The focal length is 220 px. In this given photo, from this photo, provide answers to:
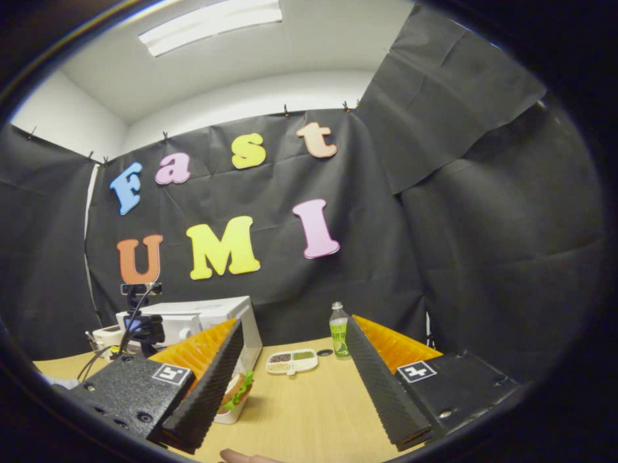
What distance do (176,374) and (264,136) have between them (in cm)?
126.1

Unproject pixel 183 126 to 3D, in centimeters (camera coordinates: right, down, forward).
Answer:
(-89.4, -89.8, 115.6)

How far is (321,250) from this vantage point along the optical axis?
0.929 m

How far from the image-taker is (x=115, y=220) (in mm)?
788

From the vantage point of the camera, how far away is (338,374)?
424mm

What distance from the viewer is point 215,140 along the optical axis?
105.2 centimetres

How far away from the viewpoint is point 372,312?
0.855 m

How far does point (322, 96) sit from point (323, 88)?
0.193 meters

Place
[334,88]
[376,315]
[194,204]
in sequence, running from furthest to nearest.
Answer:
[334,88]
[194,204]
[376,315]

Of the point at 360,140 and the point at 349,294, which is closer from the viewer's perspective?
the point at 349,294

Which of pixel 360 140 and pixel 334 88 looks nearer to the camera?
pixel 360 140

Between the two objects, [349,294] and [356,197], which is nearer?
[349,294]

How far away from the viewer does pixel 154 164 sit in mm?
951

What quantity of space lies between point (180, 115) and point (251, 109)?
2.667 ft

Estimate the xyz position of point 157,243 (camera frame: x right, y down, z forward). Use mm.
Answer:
(-779, 66, 874)

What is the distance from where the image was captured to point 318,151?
1.068 meters

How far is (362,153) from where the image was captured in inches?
41.68

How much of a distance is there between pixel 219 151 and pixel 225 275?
2.593 feet

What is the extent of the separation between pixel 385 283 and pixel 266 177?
830 millimetres

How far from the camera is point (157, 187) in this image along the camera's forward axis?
0.944 meters

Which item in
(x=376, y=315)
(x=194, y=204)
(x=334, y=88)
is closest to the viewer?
(x=376, y=315)

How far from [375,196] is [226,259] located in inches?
31.39

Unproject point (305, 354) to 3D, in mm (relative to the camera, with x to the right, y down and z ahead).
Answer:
(-1, 456, 577)
